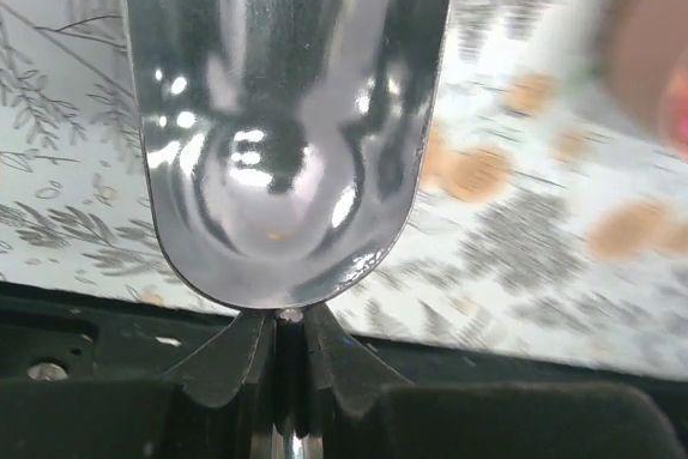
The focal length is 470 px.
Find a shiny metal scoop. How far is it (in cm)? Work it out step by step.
Location: (287, 66)
Endpoints: (143, 131), (426, 131)
Span in pixels = 426 − 143 = 283 px
True span ≈ 5.8 cm
Depth = focal length × true span ÷ span in pixels = 470 × 5.8 ÷ 283 = 9.6 cm
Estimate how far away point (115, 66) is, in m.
0.16
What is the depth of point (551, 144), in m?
0.21
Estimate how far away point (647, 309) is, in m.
0.30
